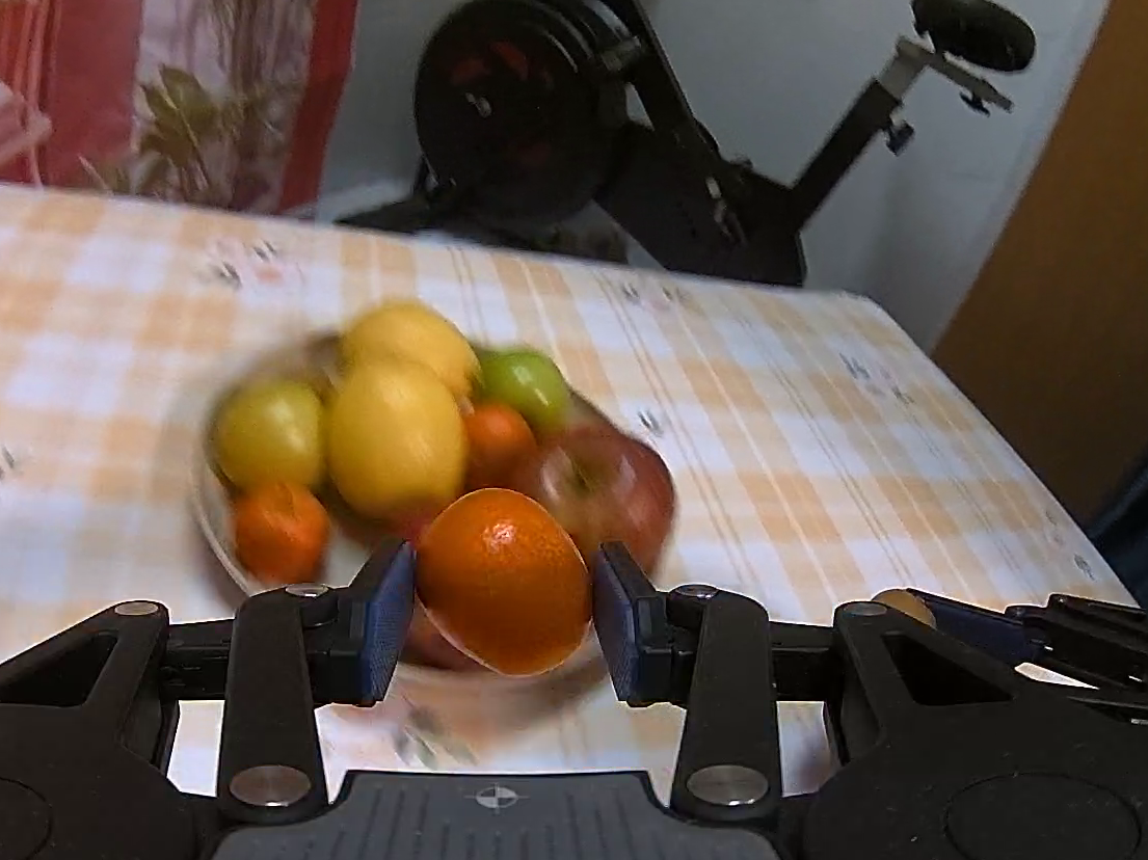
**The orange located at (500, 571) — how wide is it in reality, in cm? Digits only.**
3.8

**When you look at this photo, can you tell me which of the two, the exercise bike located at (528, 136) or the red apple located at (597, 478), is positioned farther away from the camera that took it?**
exercise bike

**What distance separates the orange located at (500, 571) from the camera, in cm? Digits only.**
14.2

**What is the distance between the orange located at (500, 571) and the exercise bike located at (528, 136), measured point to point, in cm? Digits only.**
134.4

